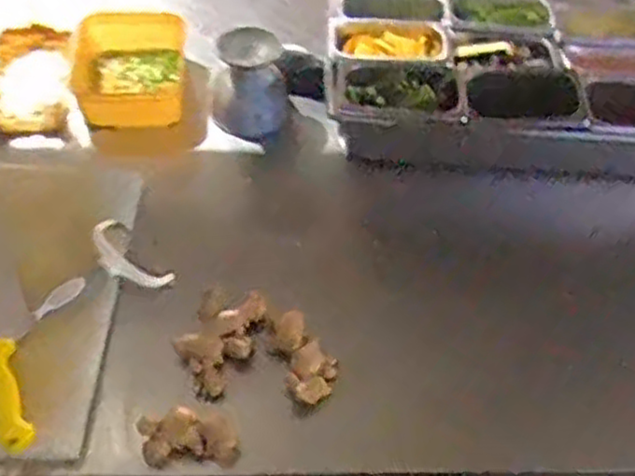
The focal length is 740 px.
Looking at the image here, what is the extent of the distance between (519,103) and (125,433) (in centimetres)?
69.3

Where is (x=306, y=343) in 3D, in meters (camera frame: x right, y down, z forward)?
(-0.012, 0.116, 0.817)

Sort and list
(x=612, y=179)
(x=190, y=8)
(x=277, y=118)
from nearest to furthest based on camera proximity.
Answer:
(x=612, y=179) → (x=277, y=118) → (x=190, y=8)

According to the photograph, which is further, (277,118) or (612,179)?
(277,118)

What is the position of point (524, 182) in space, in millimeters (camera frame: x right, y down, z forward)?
(286, -77, 1016)

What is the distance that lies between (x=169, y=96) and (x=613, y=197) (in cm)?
64.3

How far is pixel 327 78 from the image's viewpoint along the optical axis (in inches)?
39.60

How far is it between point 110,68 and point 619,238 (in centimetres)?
79.9

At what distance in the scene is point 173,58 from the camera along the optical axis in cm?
116.5

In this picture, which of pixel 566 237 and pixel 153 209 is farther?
pixel 153 209

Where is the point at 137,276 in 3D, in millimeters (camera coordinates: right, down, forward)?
(-214, 46, 890)

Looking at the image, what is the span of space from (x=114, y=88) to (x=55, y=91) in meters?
0.084

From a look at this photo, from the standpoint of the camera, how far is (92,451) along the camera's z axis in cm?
76.8

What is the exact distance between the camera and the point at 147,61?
3.781ft

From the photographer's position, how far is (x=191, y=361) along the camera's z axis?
0.830m

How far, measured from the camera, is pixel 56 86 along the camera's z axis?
3.643ft

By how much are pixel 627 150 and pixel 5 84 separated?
91.2 centimetres

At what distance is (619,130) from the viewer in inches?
37.81

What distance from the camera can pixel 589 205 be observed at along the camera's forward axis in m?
1.008

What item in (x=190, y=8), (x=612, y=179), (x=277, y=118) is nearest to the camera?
(x=612, y=179)

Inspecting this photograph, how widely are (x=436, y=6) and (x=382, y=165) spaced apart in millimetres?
271

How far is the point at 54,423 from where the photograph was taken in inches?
32.03

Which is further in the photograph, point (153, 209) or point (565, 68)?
point (153, 209)
